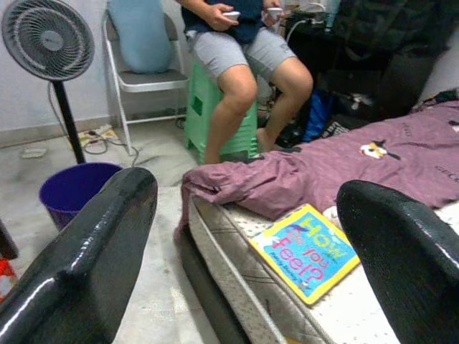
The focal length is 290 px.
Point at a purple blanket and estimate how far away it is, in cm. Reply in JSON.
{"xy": [407, 154], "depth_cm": 93.6}
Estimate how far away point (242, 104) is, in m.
1.059
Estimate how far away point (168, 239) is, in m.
1.103
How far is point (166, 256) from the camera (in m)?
1.040
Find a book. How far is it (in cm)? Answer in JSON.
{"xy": [310, 252], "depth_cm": 57.6}
